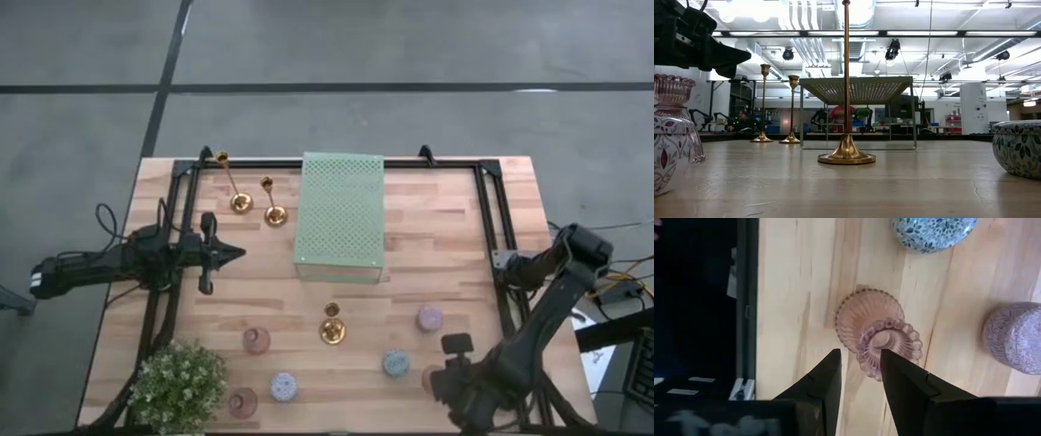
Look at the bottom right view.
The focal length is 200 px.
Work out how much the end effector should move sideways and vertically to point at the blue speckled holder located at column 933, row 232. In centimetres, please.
5.8 to the right / 7.1 up
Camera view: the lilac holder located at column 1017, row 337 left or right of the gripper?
right
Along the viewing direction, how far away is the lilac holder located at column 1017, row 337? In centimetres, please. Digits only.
16.5
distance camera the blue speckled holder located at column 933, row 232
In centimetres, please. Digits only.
15.5
